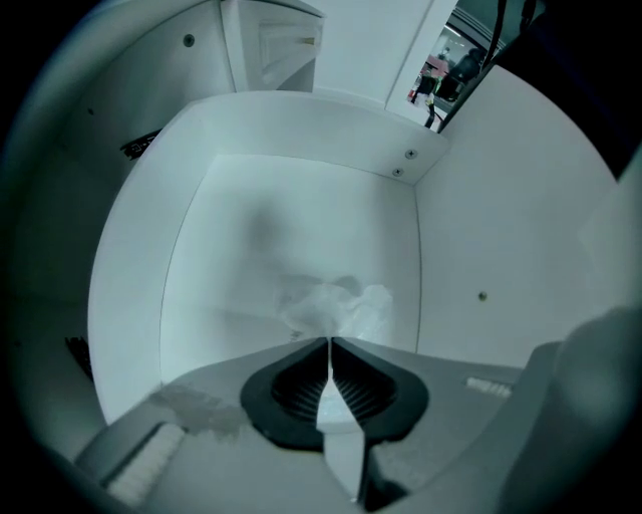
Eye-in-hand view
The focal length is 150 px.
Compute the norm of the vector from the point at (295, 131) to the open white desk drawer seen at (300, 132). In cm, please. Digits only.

0.6

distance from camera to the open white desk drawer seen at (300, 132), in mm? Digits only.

135

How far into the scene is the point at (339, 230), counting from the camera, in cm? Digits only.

15.5

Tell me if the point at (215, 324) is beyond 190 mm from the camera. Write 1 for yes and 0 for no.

0

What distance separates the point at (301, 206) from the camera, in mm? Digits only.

155

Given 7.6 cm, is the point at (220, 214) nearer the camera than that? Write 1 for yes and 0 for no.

0

